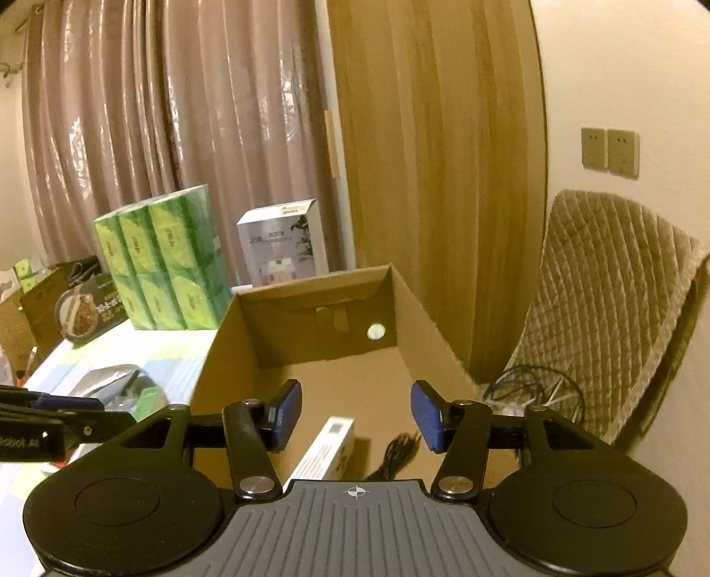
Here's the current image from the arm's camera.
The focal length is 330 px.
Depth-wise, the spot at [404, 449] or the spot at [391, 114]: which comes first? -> The closer one is the spot at [404, 449].
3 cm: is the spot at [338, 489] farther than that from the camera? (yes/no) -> yes
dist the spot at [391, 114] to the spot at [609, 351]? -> roughly 63.8 cm
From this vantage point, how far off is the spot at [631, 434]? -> The camera is 46.8 cm from the spot at [631, 434].
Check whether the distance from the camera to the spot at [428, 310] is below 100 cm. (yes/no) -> yes
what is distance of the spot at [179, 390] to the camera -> I'd estimate 44.7 cm.
